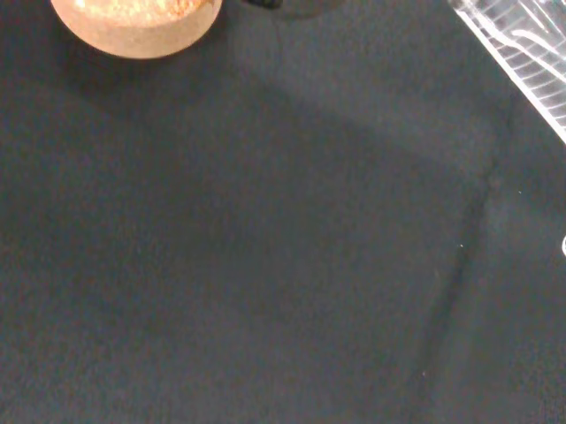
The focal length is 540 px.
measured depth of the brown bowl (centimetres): 22
